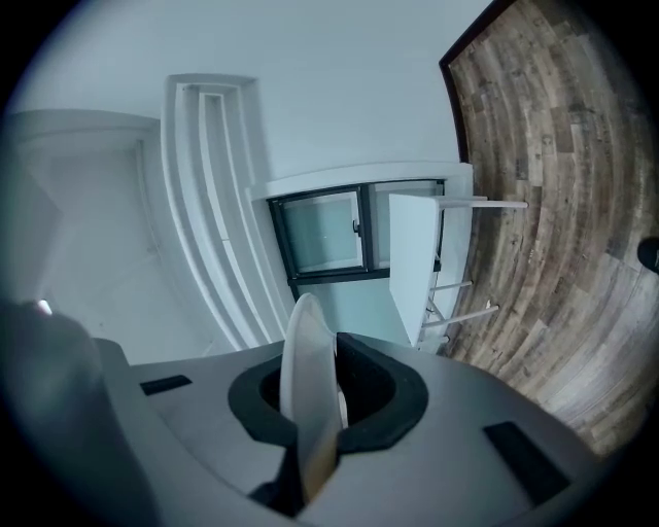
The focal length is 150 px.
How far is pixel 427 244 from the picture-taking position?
57.4 centimetres

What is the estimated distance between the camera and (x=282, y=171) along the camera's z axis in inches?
41.10

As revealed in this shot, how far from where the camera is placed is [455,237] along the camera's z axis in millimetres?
1206

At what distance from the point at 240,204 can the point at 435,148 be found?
1572 millimetres

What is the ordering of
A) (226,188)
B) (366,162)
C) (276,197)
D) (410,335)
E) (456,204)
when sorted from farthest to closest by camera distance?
(276,197)
(226,188)
(366,162)
(410,335)
(456,204)

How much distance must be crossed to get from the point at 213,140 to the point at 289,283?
155.0cm

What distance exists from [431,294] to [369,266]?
2.878 ft

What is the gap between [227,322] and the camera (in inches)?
39.25

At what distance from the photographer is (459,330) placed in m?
1.244

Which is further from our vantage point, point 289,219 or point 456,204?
point 289,219

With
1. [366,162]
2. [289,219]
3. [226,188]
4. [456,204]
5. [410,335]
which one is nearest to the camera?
[456,204]

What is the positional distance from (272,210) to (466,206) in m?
1.480

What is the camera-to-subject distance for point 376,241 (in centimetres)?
152.3

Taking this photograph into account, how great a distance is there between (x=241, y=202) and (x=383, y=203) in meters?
1.247

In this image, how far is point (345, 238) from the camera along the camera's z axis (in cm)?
153.9

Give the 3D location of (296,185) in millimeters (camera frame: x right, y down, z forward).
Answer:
(-255, -541, 1048)

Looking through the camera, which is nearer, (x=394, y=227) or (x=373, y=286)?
(x=394, y=227)

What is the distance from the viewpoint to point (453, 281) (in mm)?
1310

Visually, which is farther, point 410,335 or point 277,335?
point 277,335

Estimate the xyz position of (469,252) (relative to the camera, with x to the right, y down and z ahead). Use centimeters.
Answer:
(122.7, -7.0, 112.2)

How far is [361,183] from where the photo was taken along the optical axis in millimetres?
1248

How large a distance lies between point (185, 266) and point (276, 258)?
104.8 cm

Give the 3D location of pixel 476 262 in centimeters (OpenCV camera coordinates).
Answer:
(122.6, 2.1, 103.8)
